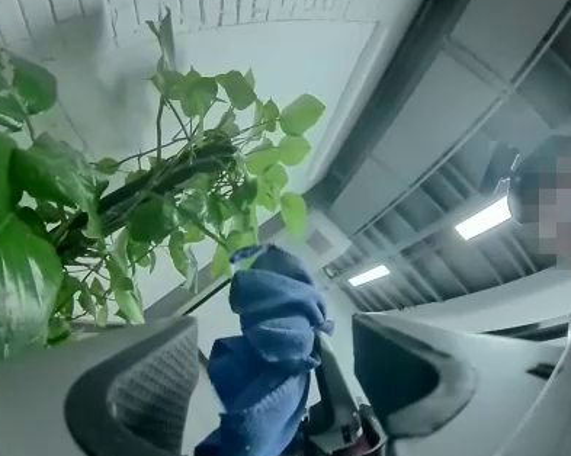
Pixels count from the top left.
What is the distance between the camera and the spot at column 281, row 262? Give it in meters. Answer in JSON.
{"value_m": 0.212}
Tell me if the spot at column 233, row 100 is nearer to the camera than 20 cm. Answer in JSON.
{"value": false}
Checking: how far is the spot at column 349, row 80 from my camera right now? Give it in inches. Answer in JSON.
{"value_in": 56.7}
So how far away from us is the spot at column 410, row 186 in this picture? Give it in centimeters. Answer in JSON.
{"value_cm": 209.3}
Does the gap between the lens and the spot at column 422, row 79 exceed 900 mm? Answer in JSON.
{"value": true}
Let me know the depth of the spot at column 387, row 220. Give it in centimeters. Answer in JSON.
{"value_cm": 293.9}
